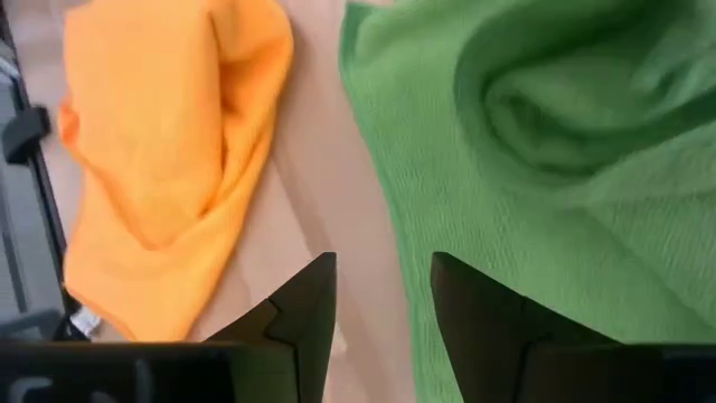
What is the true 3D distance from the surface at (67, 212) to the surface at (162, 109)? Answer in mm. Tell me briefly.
My estimate is 161 millimetres.
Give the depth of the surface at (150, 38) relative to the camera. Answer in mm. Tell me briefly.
Maybe 179 millimetres.
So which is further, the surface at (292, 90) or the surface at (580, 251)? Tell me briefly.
The surface at (292, 90) is the more distant one.
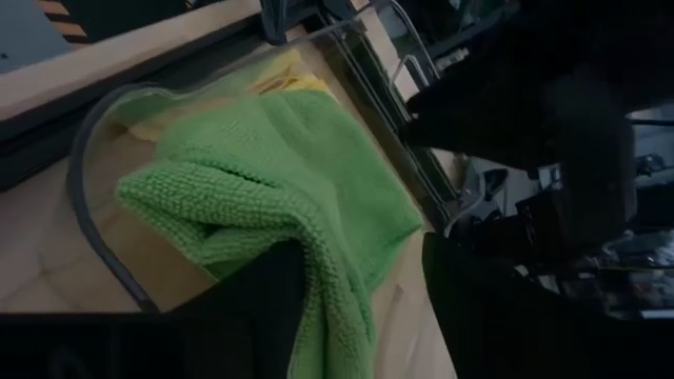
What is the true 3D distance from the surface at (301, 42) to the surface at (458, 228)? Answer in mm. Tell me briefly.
My estimate is 283 millimetres.
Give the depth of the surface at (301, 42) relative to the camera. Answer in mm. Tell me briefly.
Maybe 281 millimetres.
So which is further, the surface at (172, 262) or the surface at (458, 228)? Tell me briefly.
The surface at (458, 228) is the more distant one.
